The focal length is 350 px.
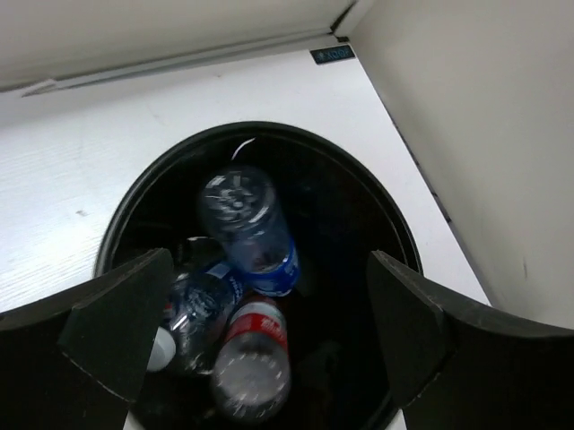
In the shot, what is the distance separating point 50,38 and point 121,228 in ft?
1.161

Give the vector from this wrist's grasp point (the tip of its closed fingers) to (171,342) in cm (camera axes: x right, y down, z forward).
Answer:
(-8.1, 8.2, 12.9)

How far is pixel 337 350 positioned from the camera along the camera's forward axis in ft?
1.075

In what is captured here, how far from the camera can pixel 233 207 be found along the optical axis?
0.980 feet

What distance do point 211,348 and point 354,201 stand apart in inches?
7.09

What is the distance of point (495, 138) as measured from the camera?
2.091 feet

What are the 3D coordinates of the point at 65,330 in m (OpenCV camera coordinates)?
(-0.049, 0.025, 0.079)

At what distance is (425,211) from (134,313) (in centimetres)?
66.1

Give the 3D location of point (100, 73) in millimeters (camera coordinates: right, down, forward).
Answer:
(-260, -209, 505)

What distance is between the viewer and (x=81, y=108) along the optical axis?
475mm

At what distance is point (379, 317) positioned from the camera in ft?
0.428

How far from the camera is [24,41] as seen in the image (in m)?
0.401

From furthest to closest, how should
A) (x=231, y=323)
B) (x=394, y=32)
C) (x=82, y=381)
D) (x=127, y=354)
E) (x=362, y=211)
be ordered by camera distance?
1. (x=394, y=32)
2. (x=231, y=323)
3. (x=362, y=211)
4. (x=127, y=354)
5. (x=82, y=381)

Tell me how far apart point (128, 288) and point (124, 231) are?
107mm

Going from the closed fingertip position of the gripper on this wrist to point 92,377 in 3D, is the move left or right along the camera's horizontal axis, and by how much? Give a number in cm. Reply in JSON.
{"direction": "left", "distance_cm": 4.4}

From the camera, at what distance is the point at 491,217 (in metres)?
0.704

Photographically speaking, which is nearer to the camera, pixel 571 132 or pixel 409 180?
pixel 571 132

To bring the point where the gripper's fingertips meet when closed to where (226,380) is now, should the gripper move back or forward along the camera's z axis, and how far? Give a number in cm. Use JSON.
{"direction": "forward", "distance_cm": 12.1}

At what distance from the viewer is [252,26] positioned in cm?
59.9

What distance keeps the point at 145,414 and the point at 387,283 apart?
157 millimetres

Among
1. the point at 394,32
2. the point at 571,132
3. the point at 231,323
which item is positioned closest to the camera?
the point at 231,323

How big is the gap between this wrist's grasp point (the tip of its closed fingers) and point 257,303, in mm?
234

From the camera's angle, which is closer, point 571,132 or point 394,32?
point 571,132

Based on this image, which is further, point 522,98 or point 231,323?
point 522,98

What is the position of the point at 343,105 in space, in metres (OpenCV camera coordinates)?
(0.121, -0.218, 0.676)

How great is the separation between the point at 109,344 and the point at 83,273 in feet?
1.230

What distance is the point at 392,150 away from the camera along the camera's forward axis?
27.33 inches
